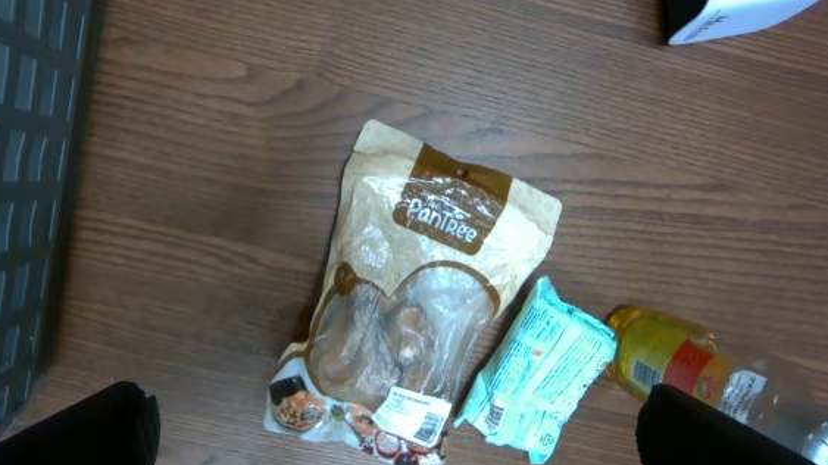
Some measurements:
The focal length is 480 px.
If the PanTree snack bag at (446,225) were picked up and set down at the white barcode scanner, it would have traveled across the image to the right.
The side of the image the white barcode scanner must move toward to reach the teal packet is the left.
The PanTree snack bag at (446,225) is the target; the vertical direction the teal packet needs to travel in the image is up.
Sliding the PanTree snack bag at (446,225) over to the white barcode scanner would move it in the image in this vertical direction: up.
